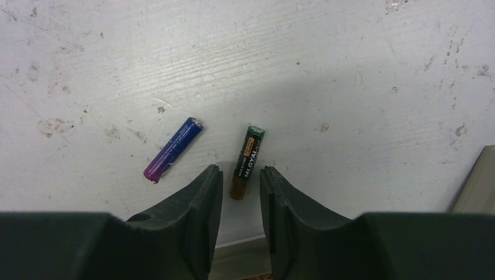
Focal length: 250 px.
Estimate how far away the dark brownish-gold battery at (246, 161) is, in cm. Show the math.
Actual size ~ 4.4 cm
Endpoints: (235, 199), (256, 127)
Size in pixels = sqrt((256 - 235)**2 + (199 - 127)**2) = 75 px
Depth = focal length * actual size / size in pixels = 250 * 4.4 / 75 = 14.7 cm
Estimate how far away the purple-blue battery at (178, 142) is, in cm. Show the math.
Actual size ~ 4.4 cm
Endpoints: (148, 178), (197, 121)
Size in pixels = sqrt((197 - 148)**2 + (178 - 121)**2) = 75 px
Depth = focal length * actual size / size in pixels = 250 * 4.4 / 75 = 14.7 cm
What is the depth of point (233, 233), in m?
0.159
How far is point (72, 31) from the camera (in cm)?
13.9
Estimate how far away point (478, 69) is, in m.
0.137
